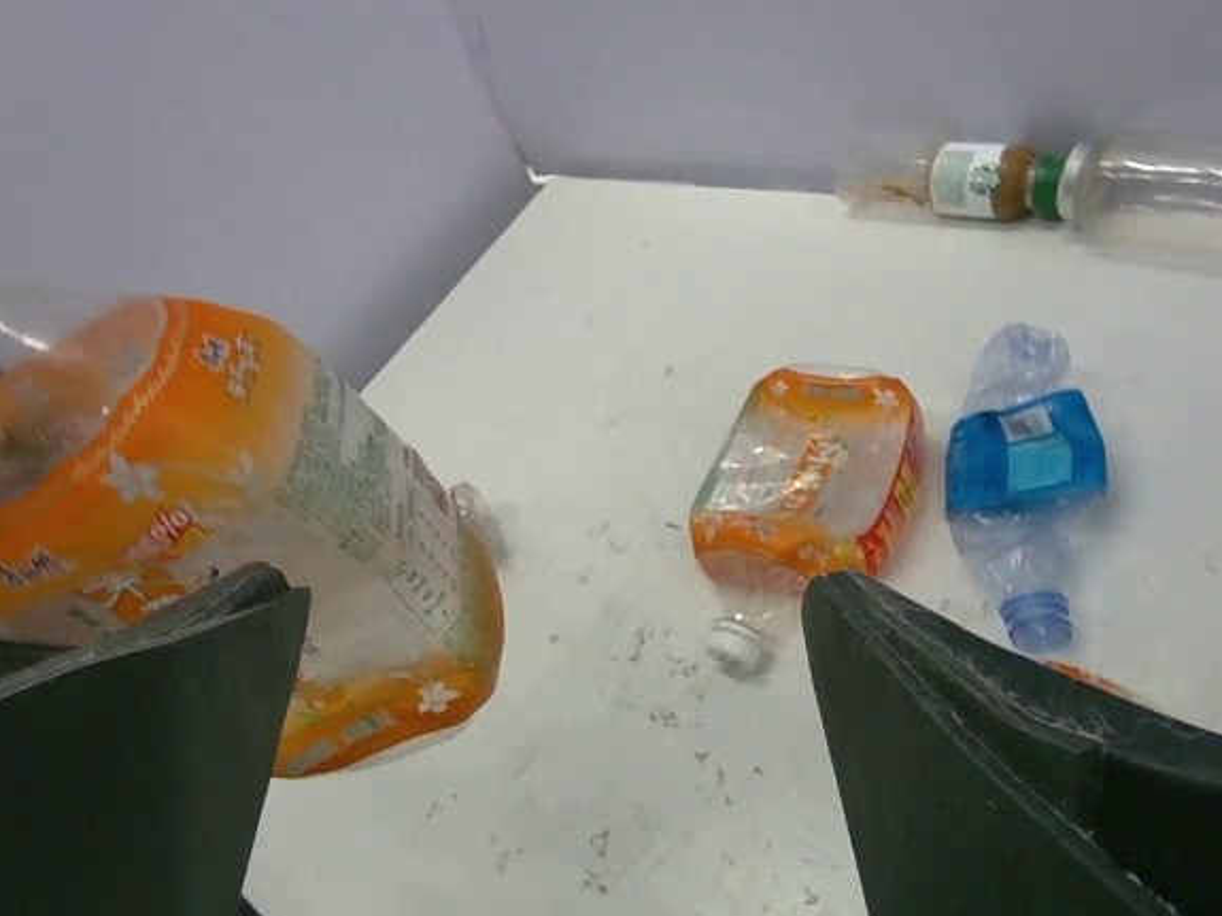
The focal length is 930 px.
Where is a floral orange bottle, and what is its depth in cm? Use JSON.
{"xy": [141, 447], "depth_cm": 19.0}
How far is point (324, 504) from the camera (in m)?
0.215
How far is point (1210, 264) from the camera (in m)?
0.588
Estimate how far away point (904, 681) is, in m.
0.108
